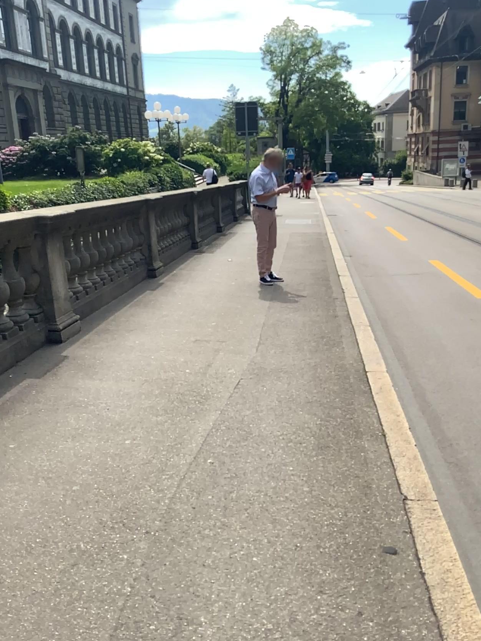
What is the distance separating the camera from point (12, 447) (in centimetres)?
316

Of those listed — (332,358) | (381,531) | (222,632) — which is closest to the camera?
(222,632)

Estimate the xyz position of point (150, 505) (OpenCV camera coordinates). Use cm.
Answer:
(-39, 80, 265)

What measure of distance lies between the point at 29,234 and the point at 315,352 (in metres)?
2.45

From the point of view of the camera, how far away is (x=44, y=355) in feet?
15.2

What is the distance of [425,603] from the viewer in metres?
2.05

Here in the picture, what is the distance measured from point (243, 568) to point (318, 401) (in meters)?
1.73

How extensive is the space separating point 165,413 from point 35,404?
802 mm

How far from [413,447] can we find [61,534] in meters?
1.87

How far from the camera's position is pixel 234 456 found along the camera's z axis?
10.2ft

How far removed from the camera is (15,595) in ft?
6.84

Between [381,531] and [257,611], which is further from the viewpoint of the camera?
[381,531]

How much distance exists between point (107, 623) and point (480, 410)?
2.70 meters

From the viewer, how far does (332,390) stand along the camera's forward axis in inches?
159

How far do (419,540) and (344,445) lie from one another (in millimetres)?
863

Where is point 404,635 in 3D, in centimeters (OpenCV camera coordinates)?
(51, 98, 190)

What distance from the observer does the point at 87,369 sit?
4.33m

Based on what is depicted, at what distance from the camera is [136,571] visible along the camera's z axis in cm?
220

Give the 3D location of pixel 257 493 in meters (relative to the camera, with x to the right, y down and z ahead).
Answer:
(0.08, 0.78, 2.74)

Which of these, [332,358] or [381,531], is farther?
[332,358]

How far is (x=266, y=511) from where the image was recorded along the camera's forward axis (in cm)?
260

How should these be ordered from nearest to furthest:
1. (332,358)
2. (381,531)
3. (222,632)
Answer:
(222,632)
(381,531)
(332,358)
